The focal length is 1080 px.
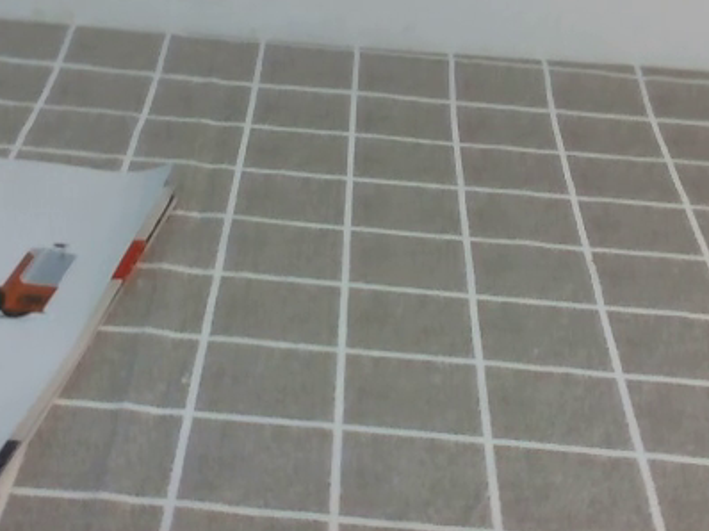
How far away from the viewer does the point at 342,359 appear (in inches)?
14.39

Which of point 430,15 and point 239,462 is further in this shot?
point 430,15

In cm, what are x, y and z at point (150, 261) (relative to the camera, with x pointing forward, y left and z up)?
(40.0, 7.6, 0.2)

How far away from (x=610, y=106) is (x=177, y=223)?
234 mm

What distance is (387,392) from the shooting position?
354 mm

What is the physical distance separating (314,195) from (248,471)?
0.528 feet

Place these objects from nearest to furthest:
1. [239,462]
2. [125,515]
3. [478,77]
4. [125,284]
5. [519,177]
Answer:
[125,515], [239,462], [125,284], [519,177], [478,77]

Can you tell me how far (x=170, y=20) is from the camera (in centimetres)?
55.5

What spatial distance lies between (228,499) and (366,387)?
0.223 feet

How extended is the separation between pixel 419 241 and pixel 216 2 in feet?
0.642

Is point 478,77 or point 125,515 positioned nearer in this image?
point 125,515

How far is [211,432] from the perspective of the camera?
12.99 inches

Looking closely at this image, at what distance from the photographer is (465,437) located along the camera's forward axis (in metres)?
0.340

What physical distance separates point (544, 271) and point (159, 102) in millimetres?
197

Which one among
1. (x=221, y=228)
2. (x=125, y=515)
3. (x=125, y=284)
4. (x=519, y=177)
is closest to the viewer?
(x=125, y=515)

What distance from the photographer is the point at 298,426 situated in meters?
0.336

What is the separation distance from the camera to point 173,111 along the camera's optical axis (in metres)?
0.495

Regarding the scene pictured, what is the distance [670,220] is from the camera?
0.461 meters

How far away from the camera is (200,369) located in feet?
1.157

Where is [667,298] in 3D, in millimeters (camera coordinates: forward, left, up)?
(415, -117, -13)

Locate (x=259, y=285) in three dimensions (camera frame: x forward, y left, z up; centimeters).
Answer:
(39.5, 3.5, -0.7)

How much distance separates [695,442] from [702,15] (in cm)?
28.6

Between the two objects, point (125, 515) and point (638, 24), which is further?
point (638, 24)
